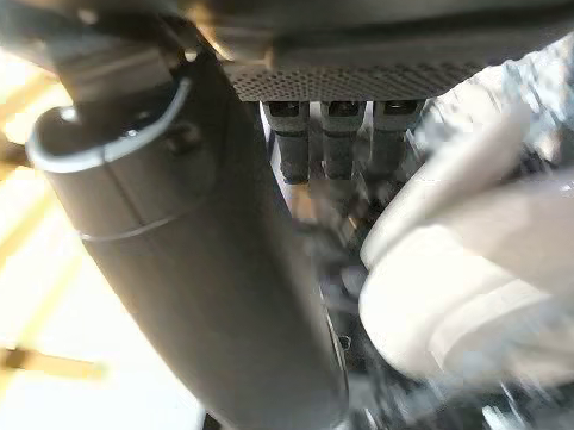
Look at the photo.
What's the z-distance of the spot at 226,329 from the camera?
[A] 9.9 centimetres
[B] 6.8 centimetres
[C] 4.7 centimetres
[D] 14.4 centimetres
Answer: [B]
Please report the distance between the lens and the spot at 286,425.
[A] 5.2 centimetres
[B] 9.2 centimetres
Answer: [B]
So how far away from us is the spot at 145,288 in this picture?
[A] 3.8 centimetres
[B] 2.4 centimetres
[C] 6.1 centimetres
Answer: [C]
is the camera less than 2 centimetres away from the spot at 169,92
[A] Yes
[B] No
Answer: [B]
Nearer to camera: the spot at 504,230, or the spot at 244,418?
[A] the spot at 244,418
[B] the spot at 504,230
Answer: [A]
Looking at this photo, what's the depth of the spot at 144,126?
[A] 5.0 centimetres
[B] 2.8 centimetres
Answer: [A]
